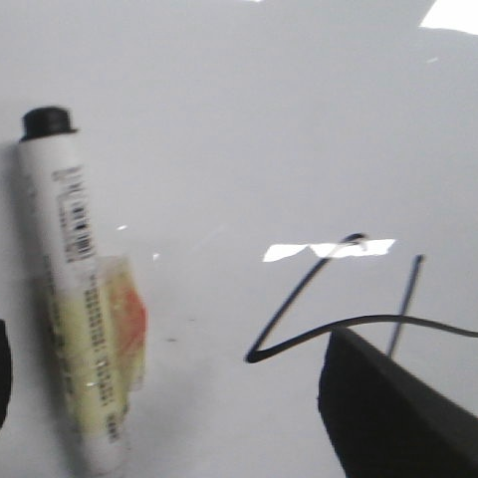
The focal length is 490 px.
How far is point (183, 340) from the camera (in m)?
0.174
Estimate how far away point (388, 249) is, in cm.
20.4
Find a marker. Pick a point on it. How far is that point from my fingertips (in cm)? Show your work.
Where the fingertips would meet: at (169, 359), depth: about 11.6 cm
Marker: at (85, 334), depth: about 13.8 cm
Ahead = object depth - fingertip depth = 13.8 - 11.6 = 2.2 cm
Right of the fingertips: about -2.4 cm
Down from the fingertips: about -0.1 cm
Straight-line distance = sqrt(ahead^2 + right^2 + down^2) = sqrt(2.2^2 + (-2.4)^2 + (-0.1)^2) = 3.3 cm
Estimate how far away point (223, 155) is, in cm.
17.0
